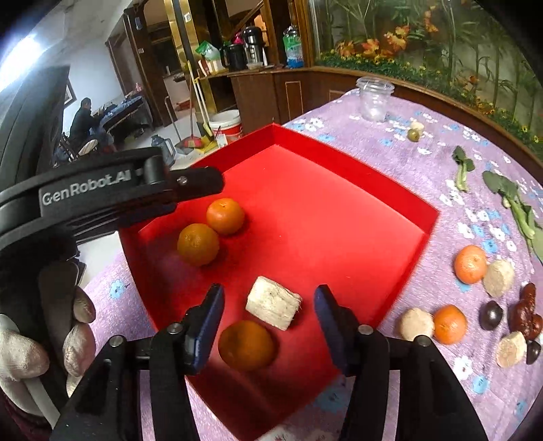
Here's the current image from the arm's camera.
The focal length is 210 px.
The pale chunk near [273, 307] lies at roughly 13 cm from the camera.
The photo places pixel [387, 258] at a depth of 16 cm.
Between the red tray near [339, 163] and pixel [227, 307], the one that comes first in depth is pixel [227, 307].
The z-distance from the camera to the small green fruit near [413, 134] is 27 cm.
